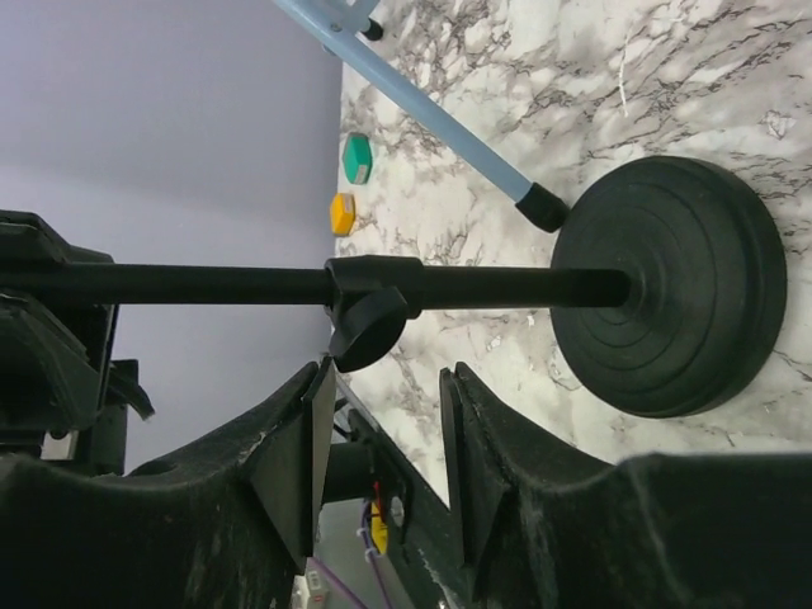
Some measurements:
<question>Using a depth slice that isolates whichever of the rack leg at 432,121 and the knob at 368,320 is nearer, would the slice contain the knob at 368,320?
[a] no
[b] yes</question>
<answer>[b]</answer>
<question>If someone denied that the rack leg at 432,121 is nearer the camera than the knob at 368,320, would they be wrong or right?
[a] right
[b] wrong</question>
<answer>[a]</answer>
